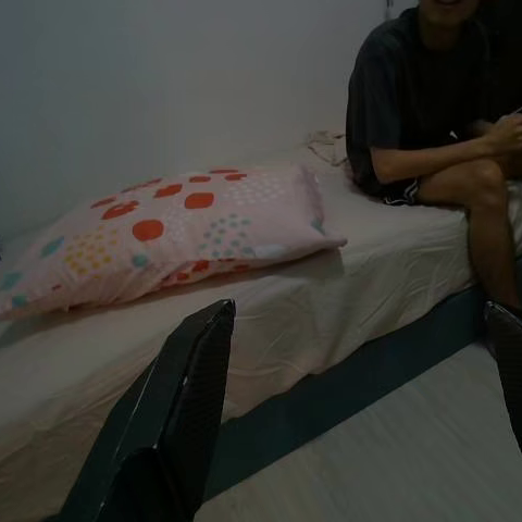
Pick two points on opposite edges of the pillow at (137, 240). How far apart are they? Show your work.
Real size ≈ 61.7 cm
Opposite edges: (7, 274), (319, 195)
Apparent size = √((319 − 7)² + (274 − 195)²) = 322 px
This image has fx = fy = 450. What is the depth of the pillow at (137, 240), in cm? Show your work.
Distance from the camera = focal length × real size ÷ apparent size = 450 × 61.7 ÷ 322 = 86.2 cm
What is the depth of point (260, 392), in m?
0.85
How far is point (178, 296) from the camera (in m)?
0.80
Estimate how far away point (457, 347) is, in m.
1.13
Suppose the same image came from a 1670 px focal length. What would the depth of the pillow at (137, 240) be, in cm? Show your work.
Distance from the camera = focal length × real size ÷ apparent size = 1670 × 61.7 ÷ 322 = 320.0 cm
